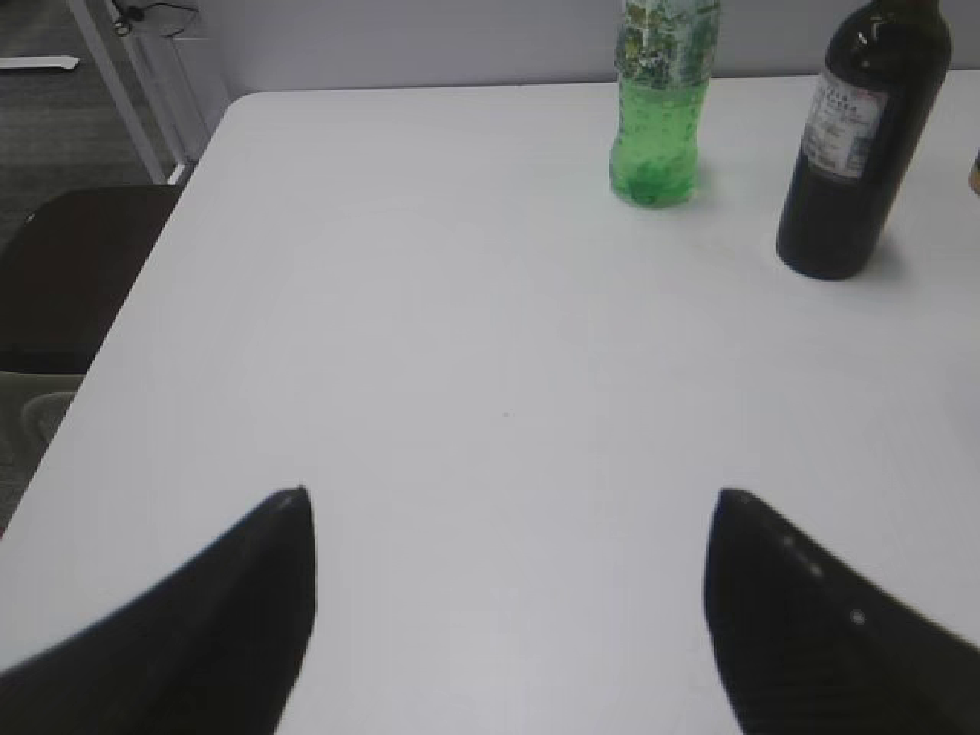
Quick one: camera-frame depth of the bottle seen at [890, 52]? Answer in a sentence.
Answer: In camera coordinates, the bottle seen at [890, 52] has a depth of 37.8 cm.
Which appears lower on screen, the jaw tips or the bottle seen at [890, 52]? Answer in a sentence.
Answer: The jaw tips are lower in the photo.
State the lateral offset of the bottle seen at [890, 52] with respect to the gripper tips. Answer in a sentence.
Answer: Compared with the fingertips, the bottle seen at [890, 52] sits off to the side by 19.3 cm to the right.
